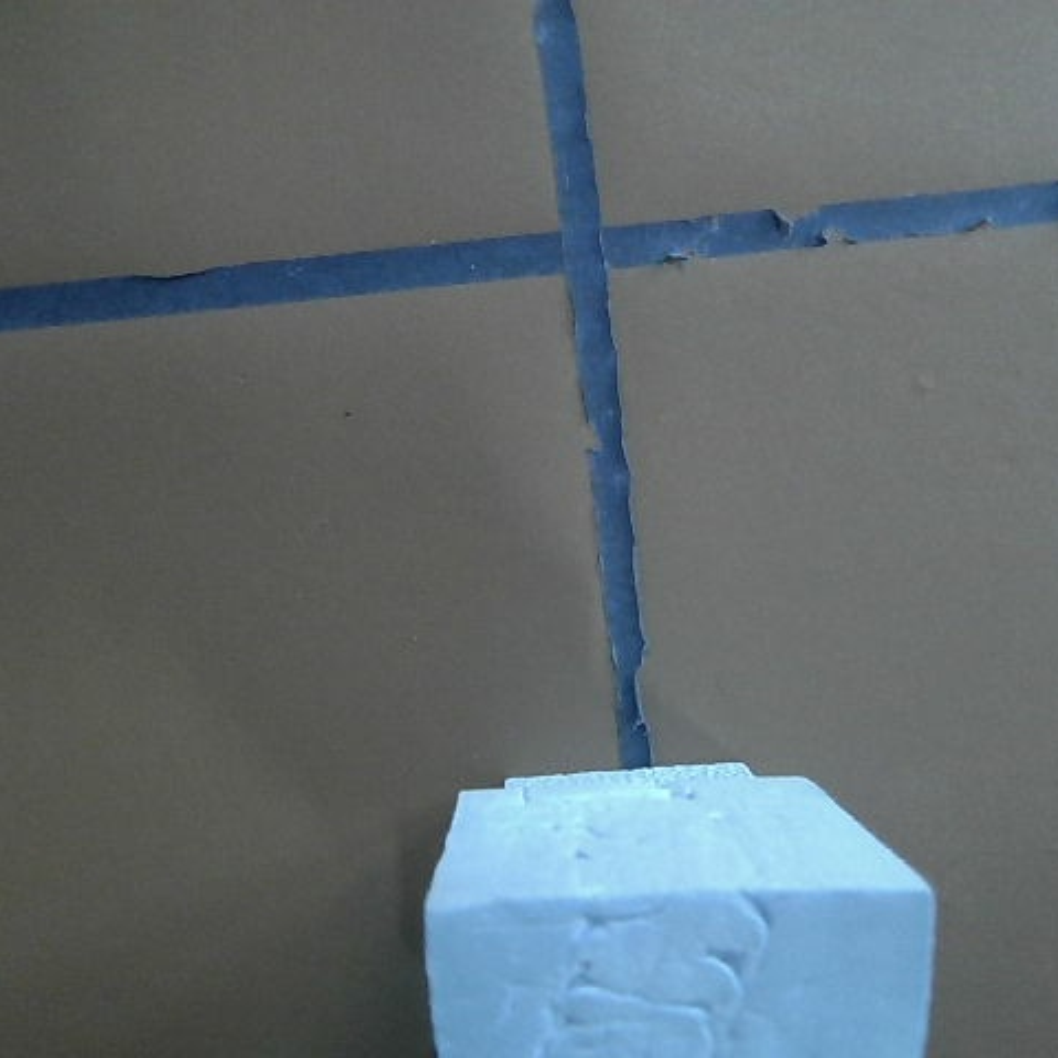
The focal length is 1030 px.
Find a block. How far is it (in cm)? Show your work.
Position in the image: (660, 913)
Edges: (426, 911), (933, 911)
Apparent size = 933 - 426 = 507 px
Physical size ≈ 7.6 cm
Depth = focal length × physical size / apparent size = 1030 × 7.6 / 507 = 15.4 cm
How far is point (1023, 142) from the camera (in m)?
0.252
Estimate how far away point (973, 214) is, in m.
0.252
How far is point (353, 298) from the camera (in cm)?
24.1
